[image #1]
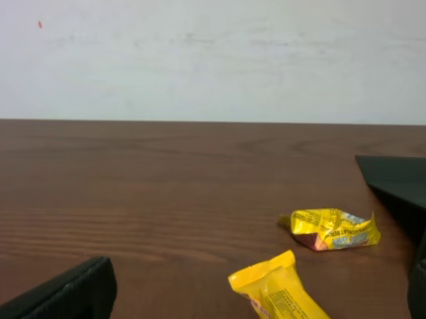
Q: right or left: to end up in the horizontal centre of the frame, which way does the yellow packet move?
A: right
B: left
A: B
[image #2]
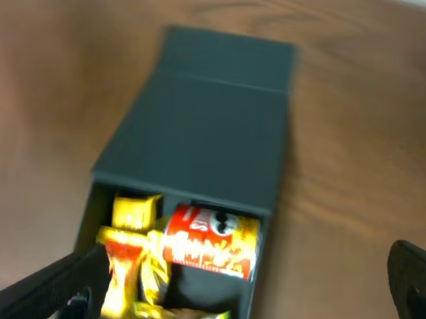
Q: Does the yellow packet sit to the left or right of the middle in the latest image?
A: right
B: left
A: B
